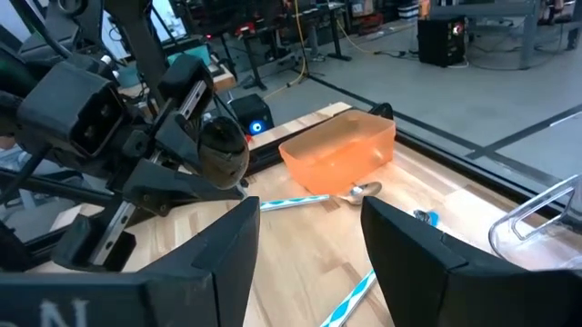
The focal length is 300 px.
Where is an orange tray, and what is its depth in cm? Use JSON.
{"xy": [334, 164], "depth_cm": 47.1}
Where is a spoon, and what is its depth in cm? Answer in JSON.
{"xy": [375, 187], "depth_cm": 45.1}
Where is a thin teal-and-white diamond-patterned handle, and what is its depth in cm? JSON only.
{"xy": [269, 205], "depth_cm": 50.0}
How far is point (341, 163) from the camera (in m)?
0.478
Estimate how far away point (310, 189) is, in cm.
49.8
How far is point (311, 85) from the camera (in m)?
3.767
